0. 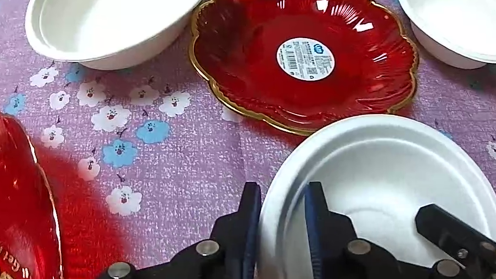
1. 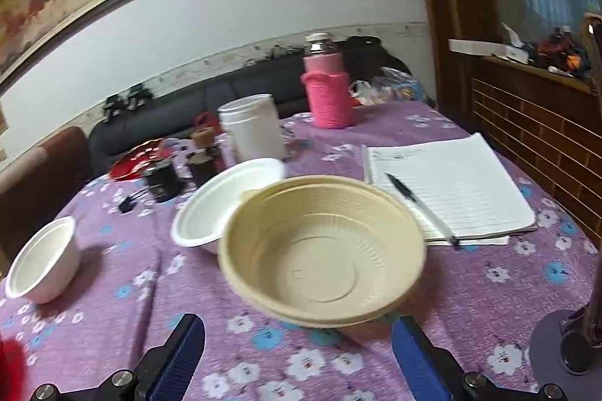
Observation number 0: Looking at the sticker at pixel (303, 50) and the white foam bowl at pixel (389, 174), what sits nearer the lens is the white foam bowl.
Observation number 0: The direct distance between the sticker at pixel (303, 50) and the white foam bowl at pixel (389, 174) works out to 11.6 cm.
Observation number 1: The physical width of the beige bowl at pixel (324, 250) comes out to 14.2 cm.
